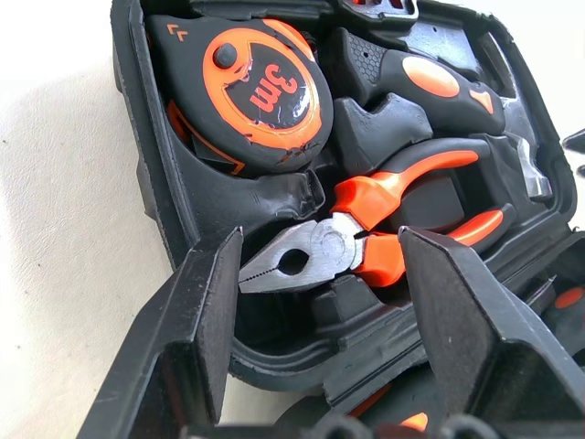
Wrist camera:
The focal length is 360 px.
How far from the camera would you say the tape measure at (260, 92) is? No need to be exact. Around 5in.
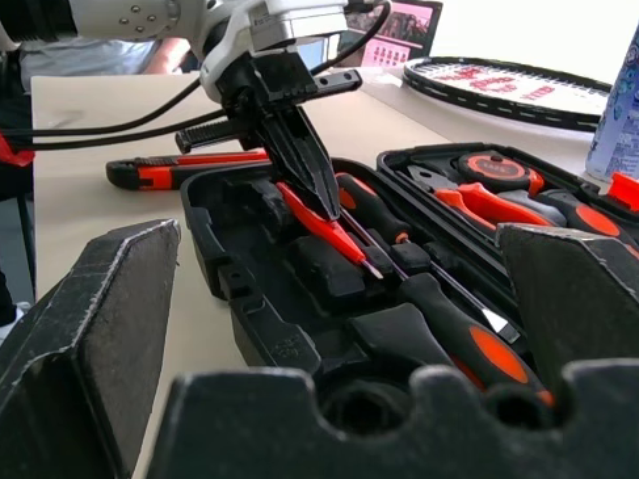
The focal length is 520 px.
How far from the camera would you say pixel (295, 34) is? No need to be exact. Around 10in.
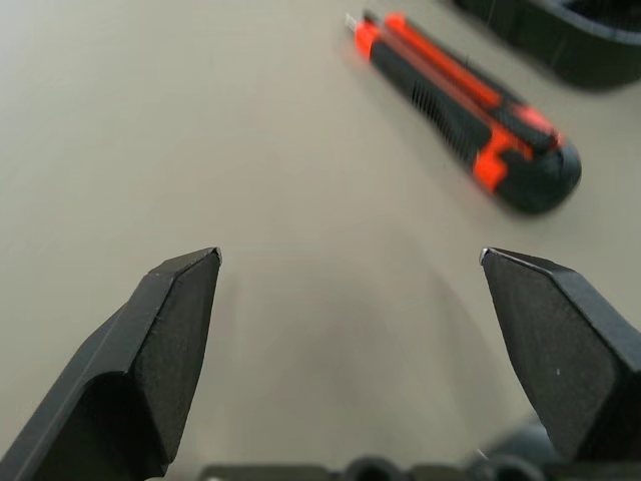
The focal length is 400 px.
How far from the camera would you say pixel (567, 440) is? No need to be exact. Around 3in.
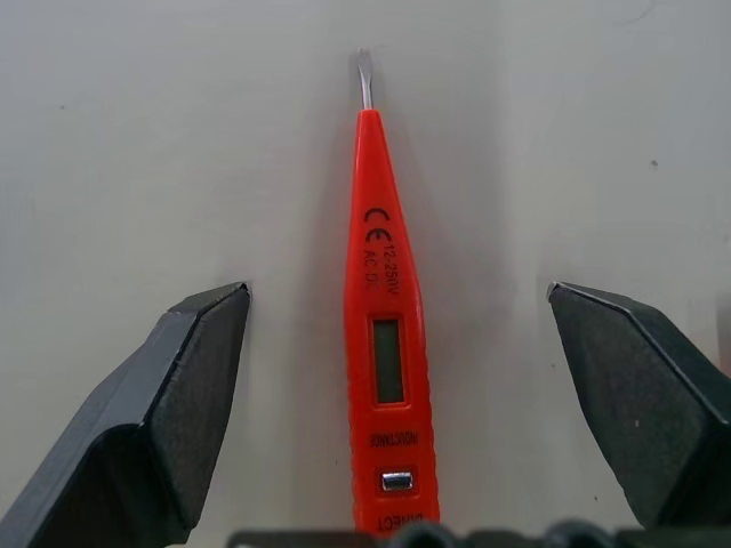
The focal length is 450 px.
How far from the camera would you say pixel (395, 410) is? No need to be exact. Around 4in.
